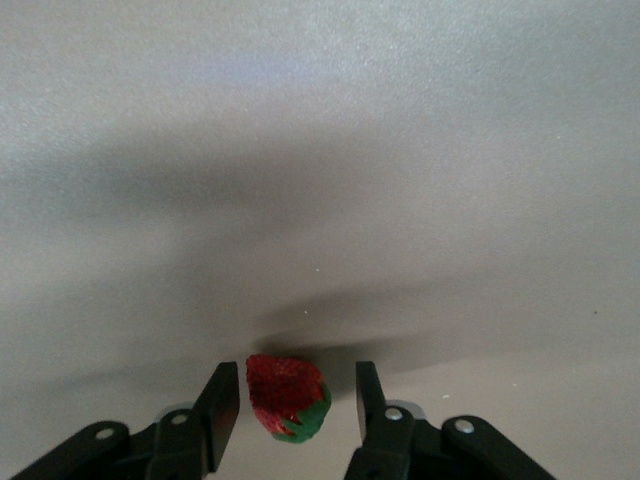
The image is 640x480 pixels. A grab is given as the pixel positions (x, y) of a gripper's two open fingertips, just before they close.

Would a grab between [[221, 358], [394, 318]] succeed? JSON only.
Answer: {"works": false, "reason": "slips"}

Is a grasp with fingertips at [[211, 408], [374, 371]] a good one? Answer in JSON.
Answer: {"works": true}

